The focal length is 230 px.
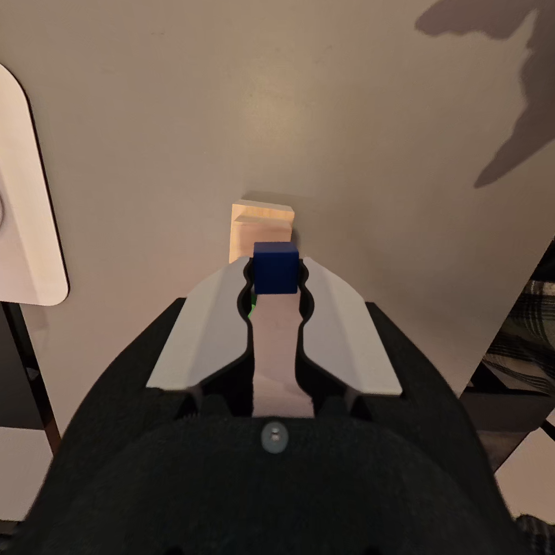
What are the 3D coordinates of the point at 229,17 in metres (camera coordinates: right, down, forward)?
(-0.037, -0.201, 0.180)

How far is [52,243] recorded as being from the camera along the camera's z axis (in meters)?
0.240

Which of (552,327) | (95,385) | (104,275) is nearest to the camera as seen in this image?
(95,385)

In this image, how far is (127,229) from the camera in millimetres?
240

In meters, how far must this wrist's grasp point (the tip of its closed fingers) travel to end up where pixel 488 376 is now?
0.562

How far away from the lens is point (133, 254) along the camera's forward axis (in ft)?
0.820

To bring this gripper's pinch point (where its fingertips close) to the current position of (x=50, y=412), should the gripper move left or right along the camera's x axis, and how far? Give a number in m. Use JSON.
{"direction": "left", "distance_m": 0.337}

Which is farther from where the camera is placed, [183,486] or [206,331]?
[206,331]

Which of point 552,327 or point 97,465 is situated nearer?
point 97,465

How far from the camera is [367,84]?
197 mm

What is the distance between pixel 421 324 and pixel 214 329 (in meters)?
0.293

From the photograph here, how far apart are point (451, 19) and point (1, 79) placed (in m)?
0.362

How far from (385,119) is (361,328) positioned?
212 millimetres

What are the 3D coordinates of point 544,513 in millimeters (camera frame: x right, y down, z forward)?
(1596, 1412, 1393)

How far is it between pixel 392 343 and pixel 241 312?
5.3 cm

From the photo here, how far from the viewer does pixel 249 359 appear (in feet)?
0.235

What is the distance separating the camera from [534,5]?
7.06 inches

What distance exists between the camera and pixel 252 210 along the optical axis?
7.29 inches

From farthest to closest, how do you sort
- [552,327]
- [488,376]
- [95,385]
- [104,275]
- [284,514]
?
[488,376] > [552,327] > [104,275] > [95,385] > [284,514]

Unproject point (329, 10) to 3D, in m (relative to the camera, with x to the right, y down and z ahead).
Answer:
(0.040, -0.205, 0.179)

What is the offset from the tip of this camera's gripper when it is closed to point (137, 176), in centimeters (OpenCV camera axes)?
(-13.2, -8.6, 7.8)

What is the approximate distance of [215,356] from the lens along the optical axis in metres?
0.071

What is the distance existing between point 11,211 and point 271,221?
264 mm

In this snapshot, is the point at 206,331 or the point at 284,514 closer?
the point at 284,514

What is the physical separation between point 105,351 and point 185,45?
335 mm

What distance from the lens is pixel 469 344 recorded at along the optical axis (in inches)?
11.86

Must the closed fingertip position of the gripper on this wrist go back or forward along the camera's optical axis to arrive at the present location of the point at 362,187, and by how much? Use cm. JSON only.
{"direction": "forward", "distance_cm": 8.4}
